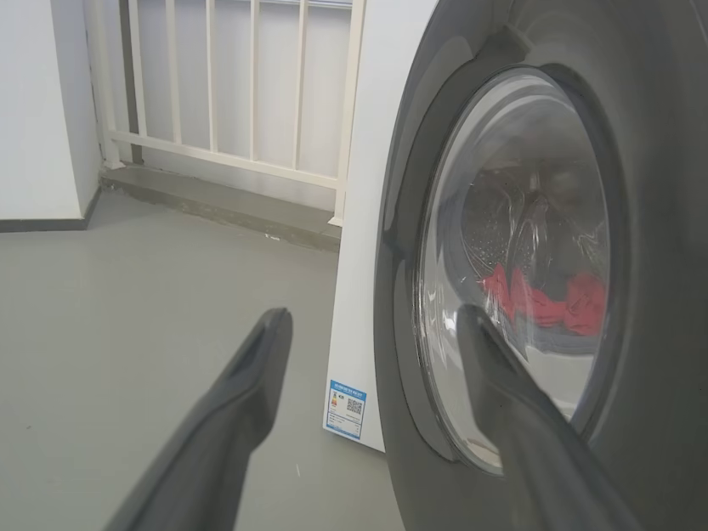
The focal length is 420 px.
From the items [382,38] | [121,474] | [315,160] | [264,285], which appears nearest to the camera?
[382,38]

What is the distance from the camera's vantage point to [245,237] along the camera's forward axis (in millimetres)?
1609

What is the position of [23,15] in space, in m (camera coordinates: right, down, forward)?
(-0.994, -0.754, 1.260)

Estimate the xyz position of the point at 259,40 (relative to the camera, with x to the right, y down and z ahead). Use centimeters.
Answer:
(-32.6, -78.5, 147.2)

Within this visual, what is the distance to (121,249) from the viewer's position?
142.4cm

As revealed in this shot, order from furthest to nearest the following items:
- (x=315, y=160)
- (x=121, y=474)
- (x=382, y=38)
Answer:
(x=315, y=160), (x=121, y=474), (x=382, y=38)

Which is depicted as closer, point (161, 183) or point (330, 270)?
point (330, 270)

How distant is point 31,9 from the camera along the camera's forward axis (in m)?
1.26

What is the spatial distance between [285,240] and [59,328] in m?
0.79

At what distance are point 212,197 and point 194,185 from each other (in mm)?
157

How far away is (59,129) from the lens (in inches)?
56.00

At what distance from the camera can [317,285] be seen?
130.6 centimetres

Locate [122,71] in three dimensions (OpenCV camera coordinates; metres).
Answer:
(-0.922, -0.776, 1.696)

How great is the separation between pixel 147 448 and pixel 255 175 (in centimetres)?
125.9

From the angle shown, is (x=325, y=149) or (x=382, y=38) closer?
(x=382, y=38)

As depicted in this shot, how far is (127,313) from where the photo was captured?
1.08 metres

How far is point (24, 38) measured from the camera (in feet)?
4.21

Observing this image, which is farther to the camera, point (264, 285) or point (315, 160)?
point (315, 160)

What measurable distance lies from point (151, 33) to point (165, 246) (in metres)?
0.83

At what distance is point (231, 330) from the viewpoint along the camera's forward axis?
3.433ft

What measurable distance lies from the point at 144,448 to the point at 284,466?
0.24 meters

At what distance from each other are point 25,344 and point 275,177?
1.05 meters

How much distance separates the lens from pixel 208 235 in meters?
1.59
